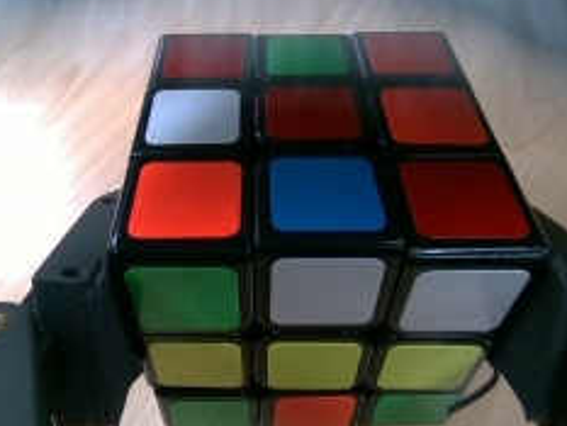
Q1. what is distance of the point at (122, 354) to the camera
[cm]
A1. That's 8.3 cm.

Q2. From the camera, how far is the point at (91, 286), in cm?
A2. I'd estimate 7.1 cm.

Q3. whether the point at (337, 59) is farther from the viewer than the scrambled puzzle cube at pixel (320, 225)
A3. yes

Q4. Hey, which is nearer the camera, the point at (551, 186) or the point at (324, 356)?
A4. the point at (324, 356)

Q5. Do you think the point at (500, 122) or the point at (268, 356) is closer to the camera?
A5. The point at (268, 356), it seems.

